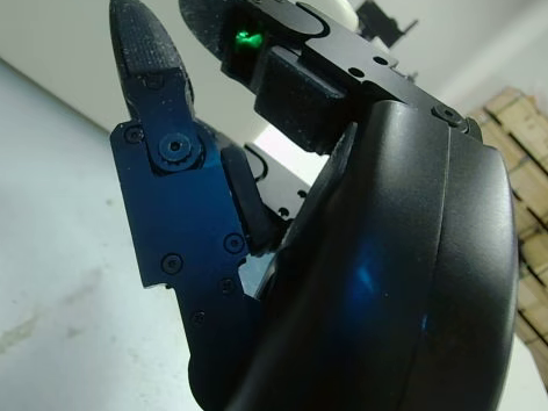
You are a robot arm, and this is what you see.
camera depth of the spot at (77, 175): 21.2 centimetres
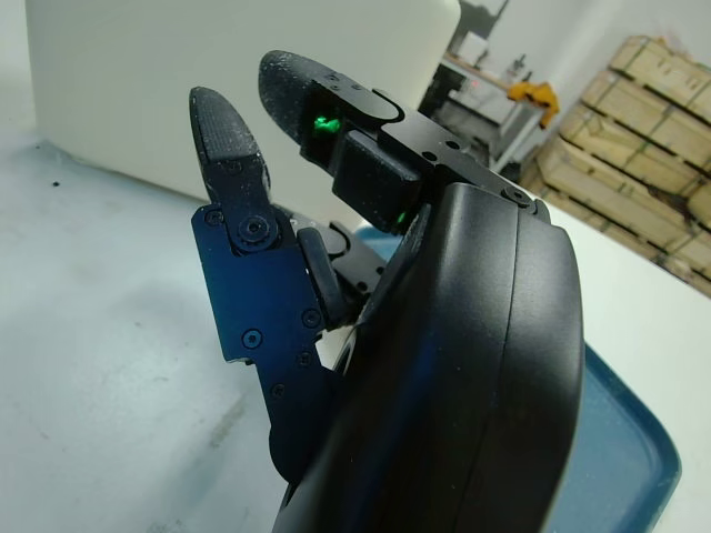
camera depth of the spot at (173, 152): 23.3 centimetres
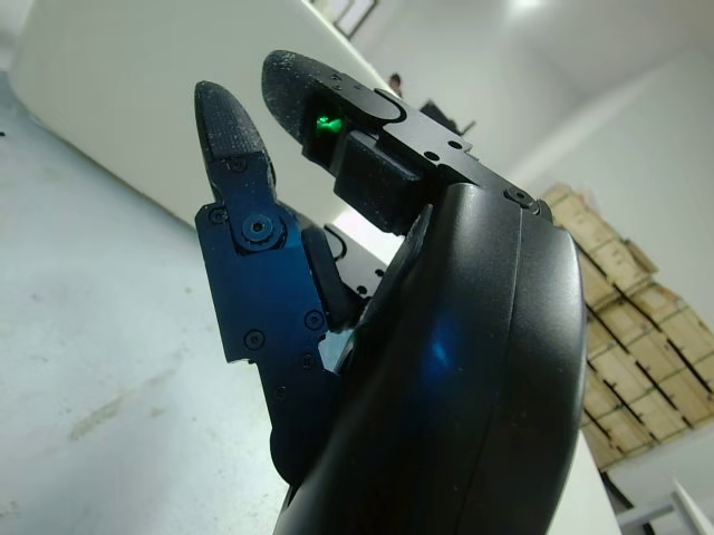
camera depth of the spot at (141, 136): 23.3 centimetres
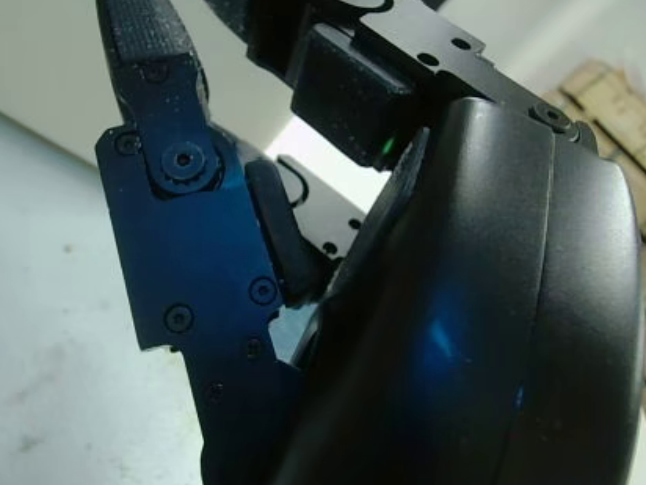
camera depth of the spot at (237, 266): 7.5 centimetres
